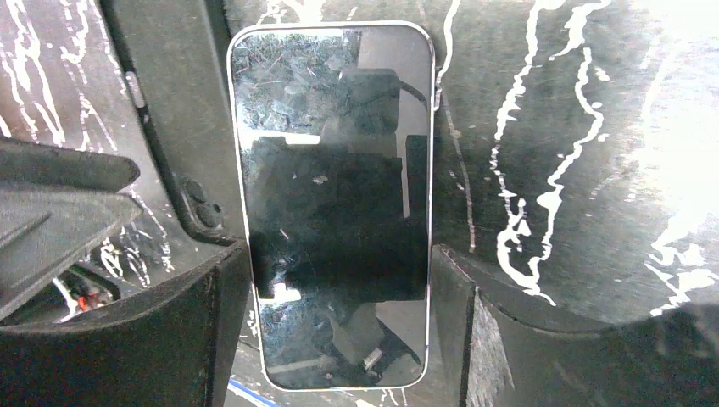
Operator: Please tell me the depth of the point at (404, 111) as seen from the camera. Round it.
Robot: 0.13 metres
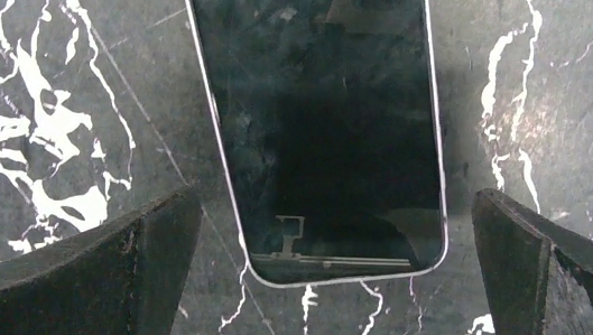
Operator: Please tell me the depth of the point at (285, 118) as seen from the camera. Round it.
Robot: 0.16 metres
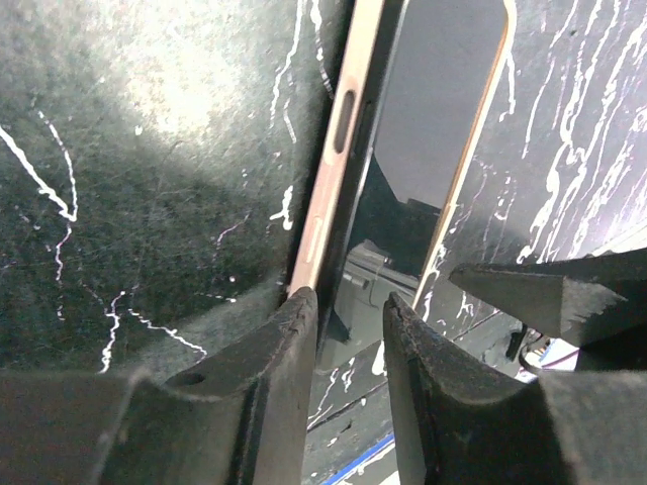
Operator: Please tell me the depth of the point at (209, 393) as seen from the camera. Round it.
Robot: 0.06 metres
